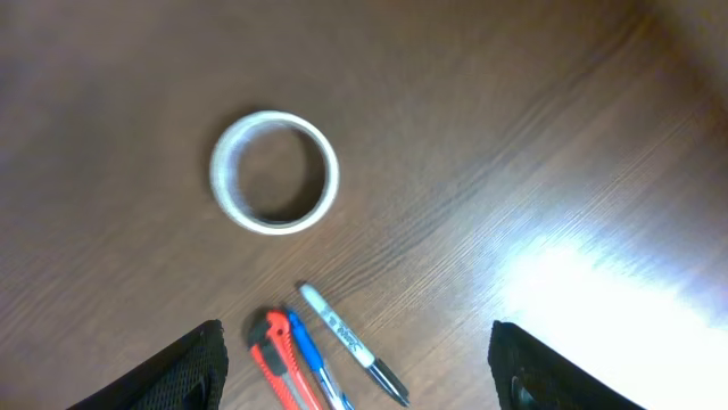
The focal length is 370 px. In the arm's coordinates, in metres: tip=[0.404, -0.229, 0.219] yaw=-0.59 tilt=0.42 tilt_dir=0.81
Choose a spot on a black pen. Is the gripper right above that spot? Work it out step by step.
Black pen: pixel (370, 362)
Spot straight below the gripper: (342, 240)
Gap right in the picture ≈ 0.024 m
Gap up in the picture ≈ -0.102 m
Picture right, in the arm's axes = (cos(yaw), sin(yaw)) = (cos(-0.59), sin(-0.59)) = (0.831, -0.556)
Picture up, in the arm's axes = (-sin(yaw), cos(yaw)) = (0.556, 0.831)
Move = gap right × picture right + gap up × picture up = 0.024 × (0.831, -0.556) + (-0.102) × (0.556, 0.831) = (-0.037, -0.098) m
Goal = tip + move = (0.404, -0.229) + (-0.037, -0.098) = (0.367, -0.327) m
Distance to move = √((-0.037)² + (-0.098)²) = 0.105 m
Lined up (within 0.02 m)? 0.105 ≥ 0.02, so no
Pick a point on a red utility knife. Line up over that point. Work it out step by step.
Red utility knife: pixel (269, 335)
Spot straight below the gripper: (342, 240)
Gap right in the picture ≈ -0.059 m
Gap up in the picture ≈ -0.078 m
Picture right, in the arm's axes = (cos(yaw), sin(yaw)) = (cos(-0.59), sin(-0.59)) = (0.831, -0.556)
Picture up, in the arm's axes = (-sin(yaw), cos(yaw)) = (0.556, 0.831)
Move = gap right × picture right + gap up × picture up = -0.059 × (0.831, -0.556) + (-0.078) × (0.556, 0.831) = (-0.092, -0.032) m
Goal = tip + move = (0.404, -0.229) + (-0.092, -0.032) = (0.312, -0.261) m
Distance to move = √((-0.092)² + (-0.032)²) = 0.097 m
Lined up to begin with (within 0.02 m)? 0.097 ≥ 0.02, so no
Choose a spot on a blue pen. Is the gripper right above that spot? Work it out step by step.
Blue pen: pixel (307, 343)
Spot straight below the gripper: (342, 240)
Gap right in the picture ≈ -0.028 m
Gap up in the picture ≈ -0.085 m
Picture right, in the arm's axes = (cos(yaw), sin(yaw)) = (cos(-0.59), sin(-0.59)) = (0.831, -0.556)
Picture up, in the arm's axes = (-sin(yaw), cos(yaw)) = (0.556, 0.831)
Move = gap right × picture right + gap up × picture up = -0.028 × (0.831, -0.556) + (-0.085) × (0.556, 0.831) = (-0.071, -0.055) m
Goal = tip + move = (0.404, -0.229) + (-0.071, -0.055) = (0.333, -0.284) m
Distance to move = √((-0.071)² + (-0.055)²) = 0.090 m
Lined up (within 0.02 m)? 0.090 ≥ 0.02, so no
